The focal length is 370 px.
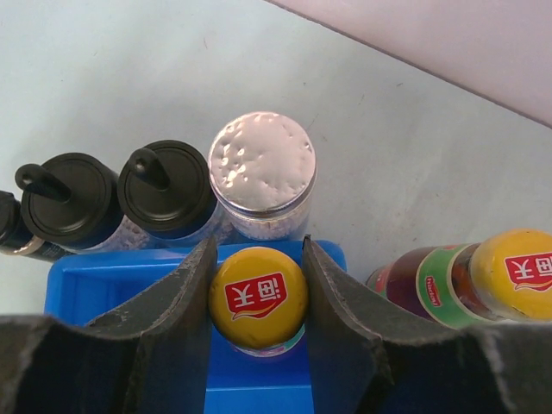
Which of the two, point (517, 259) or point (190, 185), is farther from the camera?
point (190, 185)

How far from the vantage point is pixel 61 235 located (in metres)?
0.231

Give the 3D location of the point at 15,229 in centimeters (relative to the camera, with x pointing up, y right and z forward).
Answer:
(-1.5, -17.3, 24.0)

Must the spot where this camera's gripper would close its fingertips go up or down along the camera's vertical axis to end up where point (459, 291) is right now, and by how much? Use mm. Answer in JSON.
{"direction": "down", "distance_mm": 19}

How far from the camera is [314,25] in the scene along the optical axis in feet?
1.295

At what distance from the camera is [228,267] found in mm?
121

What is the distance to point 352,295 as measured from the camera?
0.091 meters

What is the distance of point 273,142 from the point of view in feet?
0.641

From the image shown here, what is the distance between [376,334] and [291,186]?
130 mm

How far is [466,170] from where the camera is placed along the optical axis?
0.343 m

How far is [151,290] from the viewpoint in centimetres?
9.0

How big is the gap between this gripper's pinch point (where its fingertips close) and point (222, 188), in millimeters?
53

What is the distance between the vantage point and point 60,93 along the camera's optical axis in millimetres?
386

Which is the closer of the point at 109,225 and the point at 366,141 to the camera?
the point at 109,225

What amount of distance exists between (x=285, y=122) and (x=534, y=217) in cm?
26.0

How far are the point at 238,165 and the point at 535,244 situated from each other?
5.16 inches

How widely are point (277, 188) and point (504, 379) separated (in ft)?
0.517

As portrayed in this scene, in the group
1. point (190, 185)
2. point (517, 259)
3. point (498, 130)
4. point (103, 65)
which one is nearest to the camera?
point (517, 259)

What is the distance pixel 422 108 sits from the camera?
36.2 cm

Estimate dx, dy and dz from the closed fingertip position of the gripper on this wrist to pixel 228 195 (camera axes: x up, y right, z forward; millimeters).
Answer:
(23, -17, 39)

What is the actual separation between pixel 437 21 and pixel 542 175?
166mm

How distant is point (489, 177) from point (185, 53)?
0.324 metres

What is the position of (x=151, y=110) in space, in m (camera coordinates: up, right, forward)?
(0.098, -0.128, 0.375)

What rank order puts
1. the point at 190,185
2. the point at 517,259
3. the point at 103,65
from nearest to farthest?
1. the point at 517,259
2. the point at 190,185
3. the point at 103,65

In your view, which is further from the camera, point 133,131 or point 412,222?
point 133,131

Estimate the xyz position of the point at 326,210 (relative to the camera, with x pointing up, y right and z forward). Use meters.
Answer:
(-0.003, 0.045, 0.338)

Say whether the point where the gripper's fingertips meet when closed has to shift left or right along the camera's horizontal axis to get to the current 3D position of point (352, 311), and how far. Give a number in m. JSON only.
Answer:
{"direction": "right", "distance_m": 0.023}
